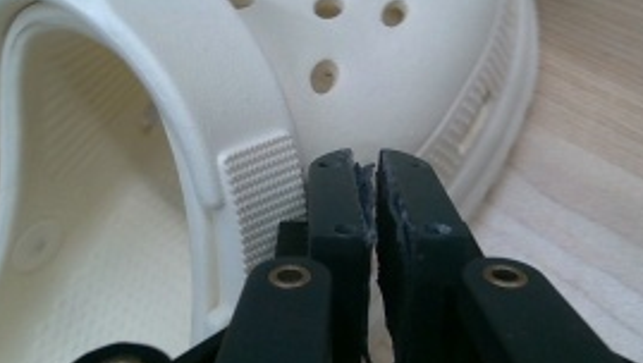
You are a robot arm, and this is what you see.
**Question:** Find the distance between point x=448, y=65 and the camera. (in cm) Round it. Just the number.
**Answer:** 13

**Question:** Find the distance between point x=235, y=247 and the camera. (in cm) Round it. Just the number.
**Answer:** 9

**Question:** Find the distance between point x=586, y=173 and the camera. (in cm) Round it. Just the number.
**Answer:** 16

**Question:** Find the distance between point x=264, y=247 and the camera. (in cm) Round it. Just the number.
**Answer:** 9

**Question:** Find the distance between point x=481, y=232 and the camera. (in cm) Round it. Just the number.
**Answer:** 16

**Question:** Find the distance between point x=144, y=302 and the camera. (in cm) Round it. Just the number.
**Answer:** 18

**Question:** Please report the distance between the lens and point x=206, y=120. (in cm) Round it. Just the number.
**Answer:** 9

